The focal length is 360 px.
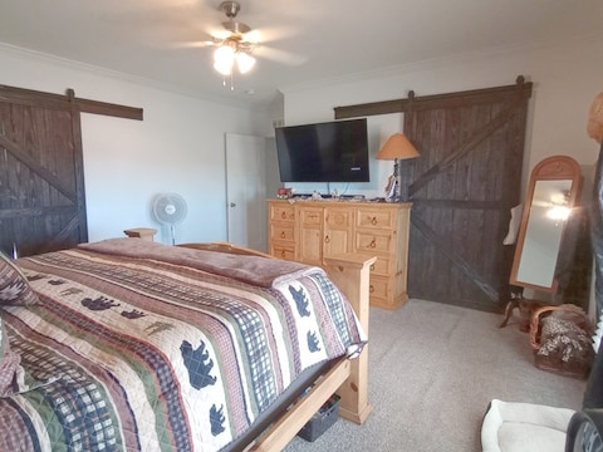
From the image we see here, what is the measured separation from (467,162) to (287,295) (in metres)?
2.76

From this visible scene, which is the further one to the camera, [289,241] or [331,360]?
[289,241]

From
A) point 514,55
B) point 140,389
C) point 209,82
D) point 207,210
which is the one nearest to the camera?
point 140,389

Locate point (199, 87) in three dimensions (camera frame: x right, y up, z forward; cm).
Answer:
(-124, 167, 427)

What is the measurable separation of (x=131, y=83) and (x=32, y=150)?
1.27m

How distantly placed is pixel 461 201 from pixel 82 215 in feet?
12.1

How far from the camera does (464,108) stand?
3.48 m

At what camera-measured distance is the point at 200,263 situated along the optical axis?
175 centimetres

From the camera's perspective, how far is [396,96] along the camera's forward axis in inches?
148

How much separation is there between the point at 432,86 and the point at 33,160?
377 centimetres

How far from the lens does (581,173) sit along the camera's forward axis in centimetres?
295

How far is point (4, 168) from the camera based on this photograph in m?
2.91

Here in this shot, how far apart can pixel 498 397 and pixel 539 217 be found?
5.12 feet

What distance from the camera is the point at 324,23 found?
8.57 ft

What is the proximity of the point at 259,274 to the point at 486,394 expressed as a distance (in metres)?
1.58

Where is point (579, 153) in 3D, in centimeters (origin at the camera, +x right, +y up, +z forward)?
(225, 59, 315)

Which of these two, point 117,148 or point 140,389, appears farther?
point 117,148

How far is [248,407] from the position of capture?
1.13 metres

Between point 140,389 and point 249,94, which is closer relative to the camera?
point 140,389

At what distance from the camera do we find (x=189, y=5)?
2.25 metres

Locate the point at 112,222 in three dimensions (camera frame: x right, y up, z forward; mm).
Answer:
(-2034, 34, 3728)

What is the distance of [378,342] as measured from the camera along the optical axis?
2.81 m

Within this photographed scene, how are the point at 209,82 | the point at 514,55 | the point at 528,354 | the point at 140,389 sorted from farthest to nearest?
the point at 209,82
the point at 514,55
the point at 528,354
the point at 140,389
